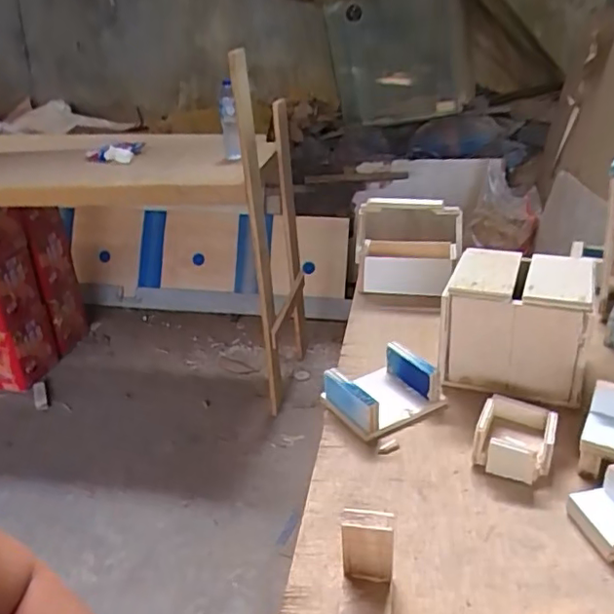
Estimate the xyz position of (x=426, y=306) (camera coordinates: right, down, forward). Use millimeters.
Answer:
(188, -1, 898)

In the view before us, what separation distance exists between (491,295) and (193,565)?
44.57 inches

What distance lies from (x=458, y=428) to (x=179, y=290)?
1993 millimetres

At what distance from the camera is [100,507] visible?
1.53 meters

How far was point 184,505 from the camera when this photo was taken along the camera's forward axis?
1.62 meters

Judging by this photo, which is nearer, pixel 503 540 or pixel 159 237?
pixel 503 540

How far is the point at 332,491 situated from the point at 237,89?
1185 mm

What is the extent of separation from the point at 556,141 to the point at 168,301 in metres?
1.70

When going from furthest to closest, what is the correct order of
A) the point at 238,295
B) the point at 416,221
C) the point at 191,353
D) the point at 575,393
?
the point at 238,295 → the point at 191,353 → the point at 416,221 → the point at 575,393

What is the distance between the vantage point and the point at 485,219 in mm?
2154

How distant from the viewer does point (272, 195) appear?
8.050 ft

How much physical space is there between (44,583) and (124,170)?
4.965 feet

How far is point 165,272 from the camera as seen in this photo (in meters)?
2.56

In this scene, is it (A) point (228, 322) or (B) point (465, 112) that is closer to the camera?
(A) point (228, 322)

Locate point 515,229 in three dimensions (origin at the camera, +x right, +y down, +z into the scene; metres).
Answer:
(0.792, -0.295, 2.172)

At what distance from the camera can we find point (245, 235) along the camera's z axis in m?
2.35

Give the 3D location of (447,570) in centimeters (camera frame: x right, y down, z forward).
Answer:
(11.9, 22.3, 48.4)

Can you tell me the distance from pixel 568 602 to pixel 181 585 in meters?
1.13

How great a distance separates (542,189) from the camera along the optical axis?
2.15 metres

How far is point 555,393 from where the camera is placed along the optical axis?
0.66m

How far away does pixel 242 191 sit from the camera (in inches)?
60.65

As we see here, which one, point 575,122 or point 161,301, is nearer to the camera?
point 575,122

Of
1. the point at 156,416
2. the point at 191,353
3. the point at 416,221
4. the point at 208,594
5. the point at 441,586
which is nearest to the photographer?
the point at 441,586
